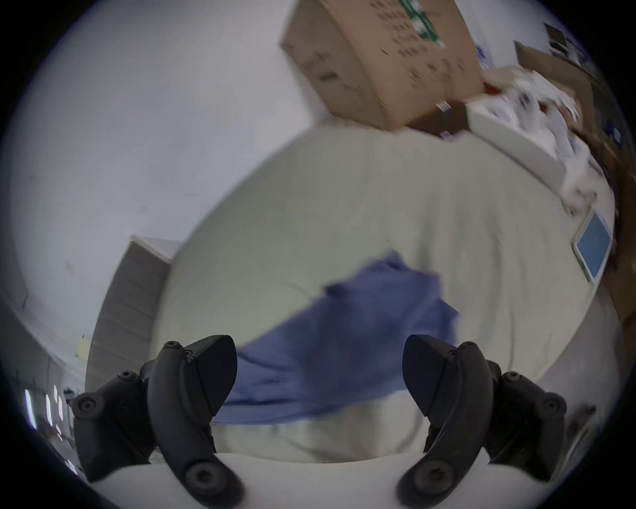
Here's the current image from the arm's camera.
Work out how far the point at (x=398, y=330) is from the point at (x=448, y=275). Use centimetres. About 10.2 cm
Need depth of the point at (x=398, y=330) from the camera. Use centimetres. About 21.3 cm
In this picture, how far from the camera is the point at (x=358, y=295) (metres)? About 0.269 m
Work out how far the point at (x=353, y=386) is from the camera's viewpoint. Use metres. About 0.205 m
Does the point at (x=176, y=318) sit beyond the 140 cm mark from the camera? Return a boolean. False
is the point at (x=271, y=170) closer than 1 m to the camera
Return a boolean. True
